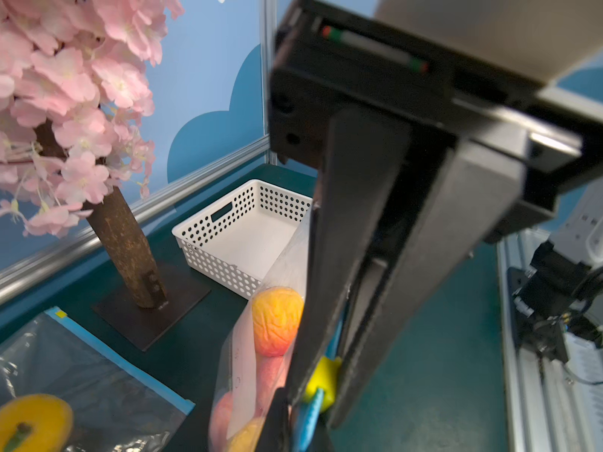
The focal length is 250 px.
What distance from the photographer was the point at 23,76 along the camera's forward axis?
0.610ft

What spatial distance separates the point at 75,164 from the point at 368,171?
0.855 feet

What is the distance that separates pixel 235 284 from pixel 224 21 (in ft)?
1.796

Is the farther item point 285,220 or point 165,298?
point 285,220

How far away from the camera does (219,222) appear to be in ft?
1.772

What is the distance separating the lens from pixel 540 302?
0.410 meters

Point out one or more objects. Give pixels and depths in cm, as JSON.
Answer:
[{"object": "yellow slider", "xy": [322, 377], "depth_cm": 8.3}, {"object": "white perforated basket", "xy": [245, 235], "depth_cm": 56.2}]

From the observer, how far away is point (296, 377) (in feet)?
0.259

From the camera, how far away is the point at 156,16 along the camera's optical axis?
22.2 cm

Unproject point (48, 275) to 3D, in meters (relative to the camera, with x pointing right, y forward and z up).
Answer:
(-0.414, 0.393, -0.076)

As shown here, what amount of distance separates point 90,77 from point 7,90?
5.8 cm

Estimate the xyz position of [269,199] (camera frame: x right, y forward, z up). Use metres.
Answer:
(-0.081, 0.624, 0.057)

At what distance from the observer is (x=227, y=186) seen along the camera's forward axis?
0.725 metres

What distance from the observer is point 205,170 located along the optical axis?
0.644 meters

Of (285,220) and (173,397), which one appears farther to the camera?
(285,220)

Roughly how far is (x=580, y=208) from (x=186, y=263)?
632 mm

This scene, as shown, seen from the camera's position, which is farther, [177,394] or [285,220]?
[285,220]

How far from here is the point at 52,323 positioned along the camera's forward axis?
0.330 meters
